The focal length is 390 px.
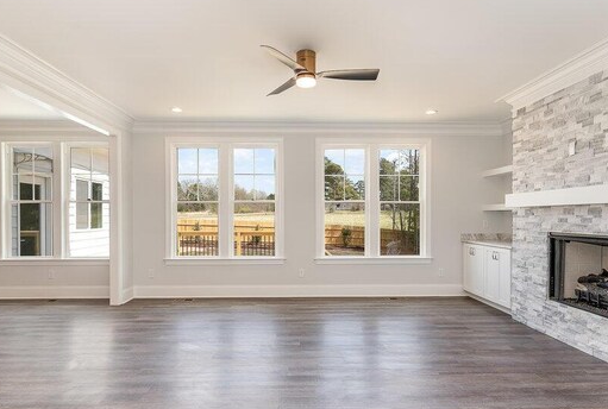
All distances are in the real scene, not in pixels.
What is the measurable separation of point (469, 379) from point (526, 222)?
7.86 ft

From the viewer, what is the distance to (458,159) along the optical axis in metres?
6.26

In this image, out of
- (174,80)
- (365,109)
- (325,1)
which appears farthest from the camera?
(365,109)

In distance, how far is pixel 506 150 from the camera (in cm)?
617

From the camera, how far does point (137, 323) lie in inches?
183

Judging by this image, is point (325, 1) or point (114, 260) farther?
point (114, 260)

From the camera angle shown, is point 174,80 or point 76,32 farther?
point 174,80

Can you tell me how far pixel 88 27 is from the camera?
312cm

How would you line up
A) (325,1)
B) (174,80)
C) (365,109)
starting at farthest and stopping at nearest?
(365,109), (174,80), (325,1)

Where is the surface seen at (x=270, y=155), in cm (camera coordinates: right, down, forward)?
(-53, -78, 633)

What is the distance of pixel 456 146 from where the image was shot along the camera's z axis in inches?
247

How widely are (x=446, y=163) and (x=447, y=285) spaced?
6.38 feet

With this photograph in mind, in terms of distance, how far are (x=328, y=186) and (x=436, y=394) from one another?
393 cm

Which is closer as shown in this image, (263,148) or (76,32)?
(76,32)

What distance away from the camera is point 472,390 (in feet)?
9.37

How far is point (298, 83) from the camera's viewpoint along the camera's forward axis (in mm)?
3385

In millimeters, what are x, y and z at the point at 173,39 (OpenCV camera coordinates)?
(-1081, -1359, 3302)

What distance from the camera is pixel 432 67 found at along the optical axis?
12.8 ft

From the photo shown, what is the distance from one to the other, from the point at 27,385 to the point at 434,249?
5346 mm

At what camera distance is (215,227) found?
625 cm

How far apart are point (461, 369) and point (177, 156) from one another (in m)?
5.02

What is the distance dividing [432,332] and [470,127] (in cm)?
349

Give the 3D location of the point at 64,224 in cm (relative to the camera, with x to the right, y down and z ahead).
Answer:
(-382, 32, 628)
